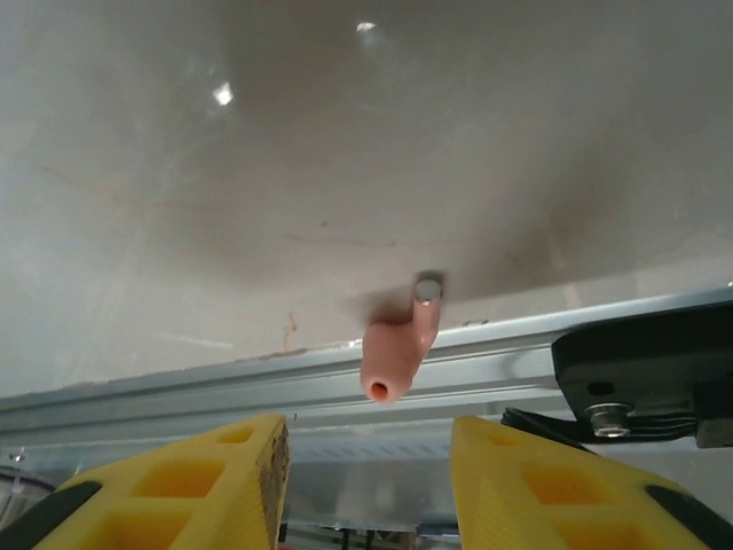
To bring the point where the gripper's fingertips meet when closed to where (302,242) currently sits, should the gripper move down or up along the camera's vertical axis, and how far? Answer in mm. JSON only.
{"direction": "up", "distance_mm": 40}

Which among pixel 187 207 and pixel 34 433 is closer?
pixel 187 207

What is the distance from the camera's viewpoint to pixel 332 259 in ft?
0.304

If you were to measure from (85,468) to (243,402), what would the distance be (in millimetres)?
262

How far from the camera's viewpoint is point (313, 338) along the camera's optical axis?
125 mm

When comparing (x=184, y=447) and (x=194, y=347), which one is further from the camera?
(x=194, y=347)

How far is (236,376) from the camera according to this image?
157mm

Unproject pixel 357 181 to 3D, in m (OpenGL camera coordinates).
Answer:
(-0.001, 0.015, -0.074)

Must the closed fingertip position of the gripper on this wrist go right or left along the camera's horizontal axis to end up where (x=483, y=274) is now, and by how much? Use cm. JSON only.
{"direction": "right", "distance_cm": 2.3}

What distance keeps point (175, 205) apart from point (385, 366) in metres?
0.055

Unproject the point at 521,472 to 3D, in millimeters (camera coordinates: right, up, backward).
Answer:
(24, -30, -68)

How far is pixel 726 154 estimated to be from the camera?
0.208ft

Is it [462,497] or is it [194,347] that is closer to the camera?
[462,497]

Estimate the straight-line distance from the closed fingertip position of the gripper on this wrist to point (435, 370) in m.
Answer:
0.050

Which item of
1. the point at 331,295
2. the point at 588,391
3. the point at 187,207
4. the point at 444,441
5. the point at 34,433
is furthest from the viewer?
the point at 34,433

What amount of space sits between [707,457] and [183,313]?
0.710 ft

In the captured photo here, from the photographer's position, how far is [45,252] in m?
0.099

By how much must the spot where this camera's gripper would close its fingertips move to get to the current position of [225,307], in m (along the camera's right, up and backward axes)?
(-0.037, 0.025, -0.020)

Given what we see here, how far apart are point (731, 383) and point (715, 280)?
4.5cm

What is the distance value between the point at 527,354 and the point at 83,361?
14.8cm

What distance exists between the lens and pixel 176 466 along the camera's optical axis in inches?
2.76

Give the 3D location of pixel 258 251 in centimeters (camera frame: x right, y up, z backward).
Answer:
(-2.2, 0.5, -9.2)

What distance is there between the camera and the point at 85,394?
0.638 feet

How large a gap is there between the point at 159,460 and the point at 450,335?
0.074 meters

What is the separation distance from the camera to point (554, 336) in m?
0.116

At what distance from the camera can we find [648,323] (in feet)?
0.347

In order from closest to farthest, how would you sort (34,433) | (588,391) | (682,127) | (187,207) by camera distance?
(682,127), (187,207), (588,391), (34,433)
